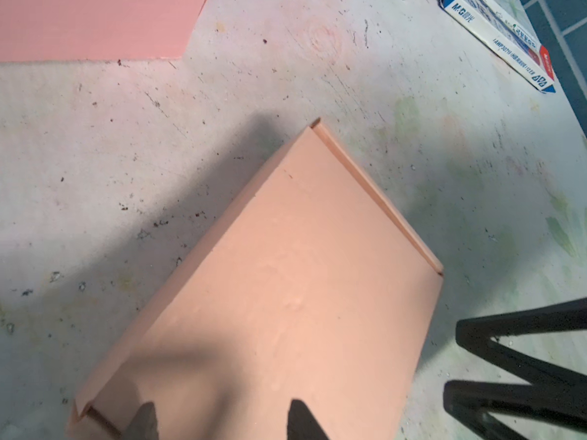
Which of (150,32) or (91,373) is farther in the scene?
(150,32)

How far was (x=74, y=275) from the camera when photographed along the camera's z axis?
12.1cm

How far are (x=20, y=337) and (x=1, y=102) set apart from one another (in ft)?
0.305

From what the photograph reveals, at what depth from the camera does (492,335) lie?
203 millimetres

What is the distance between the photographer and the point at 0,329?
10.1 centimetres

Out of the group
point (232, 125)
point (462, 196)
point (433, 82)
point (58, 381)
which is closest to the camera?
point (58, 381)

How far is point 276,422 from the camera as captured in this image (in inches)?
4.59

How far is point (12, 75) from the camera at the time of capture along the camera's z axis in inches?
4.88

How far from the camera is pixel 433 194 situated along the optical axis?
296 mm

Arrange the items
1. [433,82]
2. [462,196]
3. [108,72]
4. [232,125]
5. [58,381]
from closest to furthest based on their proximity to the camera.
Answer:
[58,381] → [108,72] → [232,125] → [462,196] → [433,82]

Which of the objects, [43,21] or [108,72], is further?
[108,72]

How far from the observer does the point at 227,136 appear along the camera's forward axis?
18.6 cm

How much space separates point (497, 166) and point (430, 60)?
0.115 meters

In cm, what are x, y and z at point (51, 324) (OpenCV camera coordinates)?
(-9.4, 3.8, 11.2)

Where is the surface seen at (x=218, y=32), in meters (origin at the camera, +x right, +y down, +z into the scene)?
(-0.048, -0.109, 0.203)

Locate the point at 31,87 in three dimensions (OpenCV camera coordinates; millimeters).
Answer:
(-117, -56, 127)

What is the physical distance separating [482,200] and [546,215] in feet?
0.371

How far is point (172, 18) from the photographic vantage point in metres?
0.153

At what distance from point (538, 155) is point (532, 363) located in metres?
0.309

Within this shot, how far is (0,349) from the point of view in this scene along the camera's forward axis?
0.329 feet

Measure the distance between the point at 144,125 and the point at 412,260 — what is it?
152mm

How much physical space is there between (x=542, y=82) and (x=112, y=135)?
1.719ft
